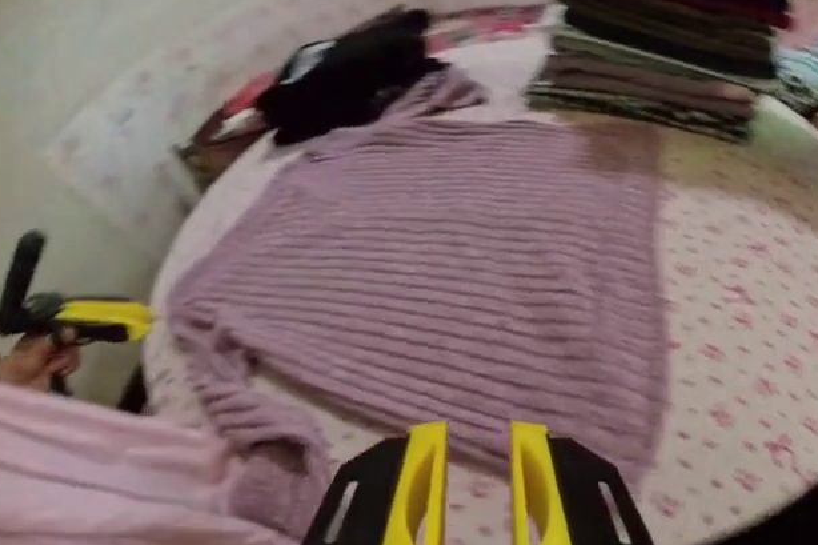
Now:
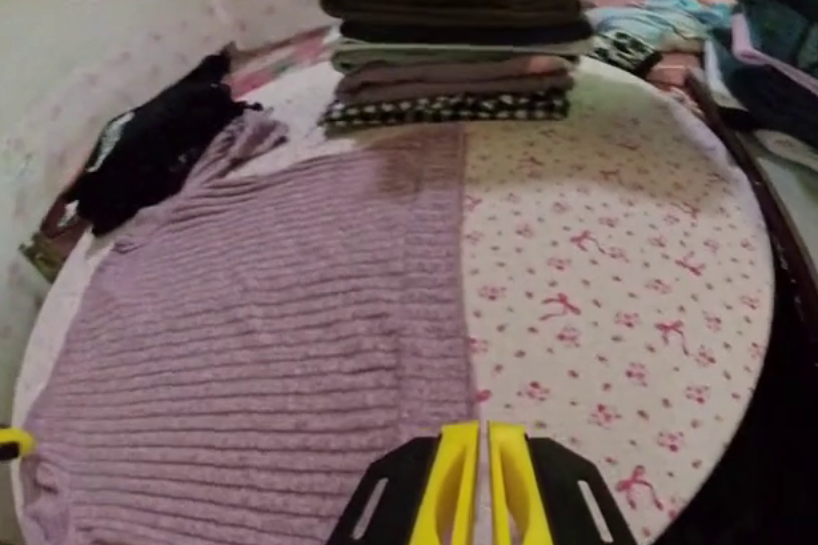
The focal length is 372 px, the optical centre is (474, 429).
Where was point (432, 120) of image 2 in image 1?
[628, 116]
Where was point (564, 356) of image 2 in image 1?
[739, 334]
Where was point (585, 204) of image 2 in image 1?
[762, 221]
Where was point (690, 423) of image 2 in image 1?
out of view
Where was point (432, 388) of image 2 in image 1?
[625, 323]
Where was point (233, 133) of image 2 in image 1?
[434, 83]
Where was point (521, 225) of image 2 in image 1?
[709, 224]
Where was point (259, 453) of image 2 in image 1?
[457, 339]
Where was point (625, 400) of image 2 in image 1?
[782, 381]
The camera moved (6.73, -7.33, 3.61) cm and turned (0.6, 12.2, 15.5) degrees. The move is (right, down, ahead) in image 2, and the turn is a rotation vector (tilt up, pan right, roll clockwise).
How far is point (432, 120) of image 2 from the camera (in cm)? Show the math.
Match in image 1: (628, 116)
Lens distortion: too large to triangulate
Depth by eye ~ 41.4 cm
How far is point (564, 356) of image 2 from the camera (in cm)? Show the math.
Match in image 1: (739, 334)
Lens distortion: too large to triangulate
Depth by eye ~ 26.4 cm
